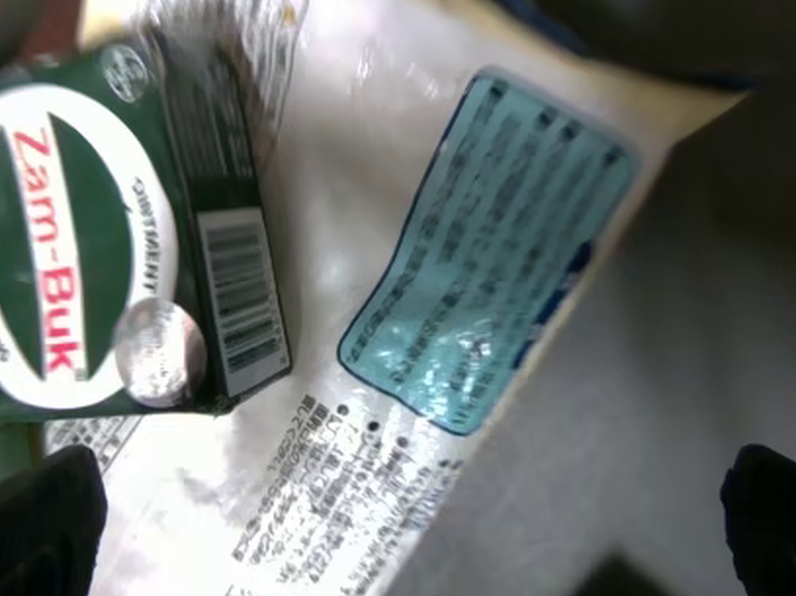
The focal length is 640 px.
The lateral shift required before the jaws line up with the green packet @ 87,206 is 5.4 centimetres left.
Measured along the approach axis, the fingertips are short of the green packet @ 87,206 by 3.0 centimetres.
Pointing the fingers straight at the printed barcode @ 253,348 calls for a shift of 2.6 centimetres left and 0.9 centimetres up.
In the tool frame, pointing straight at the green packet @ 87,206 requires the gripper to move up.
